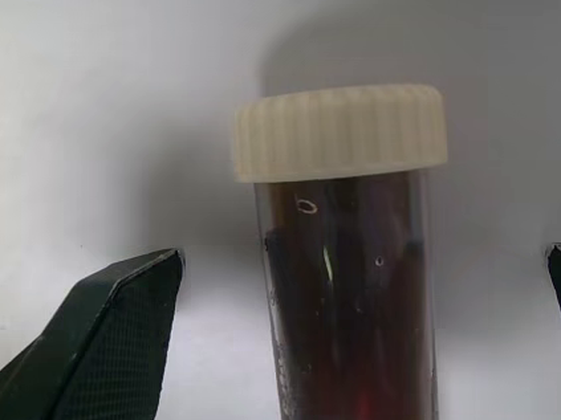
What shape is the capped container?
A cylinder
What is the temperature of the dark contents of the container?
The photo can't show how warm or cold the contents are.
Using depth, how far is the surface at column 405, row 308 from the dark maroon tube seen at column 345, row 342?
0.4in or so.
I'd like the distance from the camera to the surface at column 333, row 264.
That's 3.1in.
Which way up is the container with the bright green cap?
The container's cap is cream-coloured, not bright green, and it is at the top of the photo.
